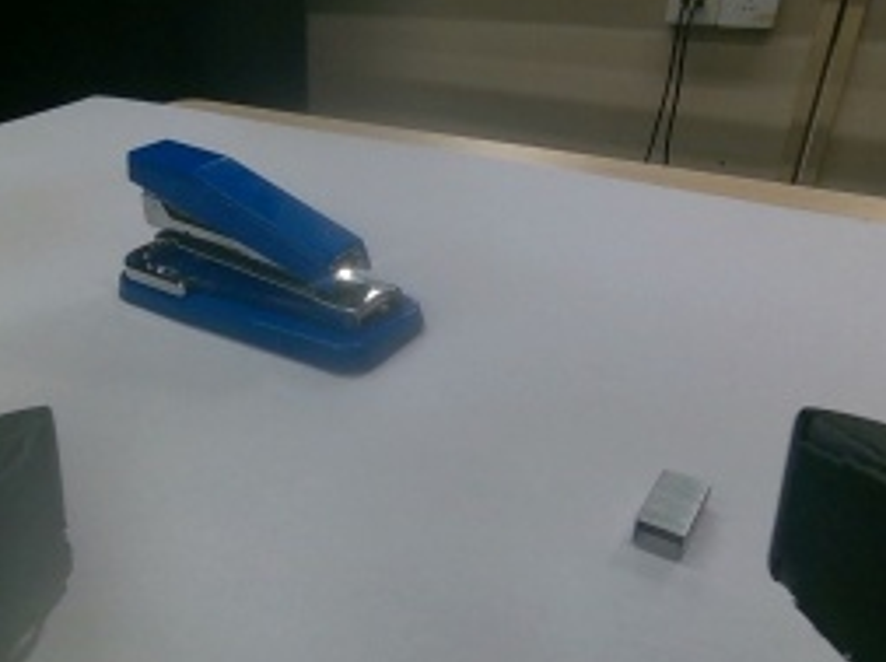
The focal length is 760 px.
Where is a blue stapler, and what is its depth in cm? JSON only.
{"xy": [250, 271], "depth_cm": 29.7}
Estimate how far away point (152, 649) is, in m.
0.178
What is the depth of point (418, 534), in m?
0.203
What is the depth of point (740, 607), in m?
0.177
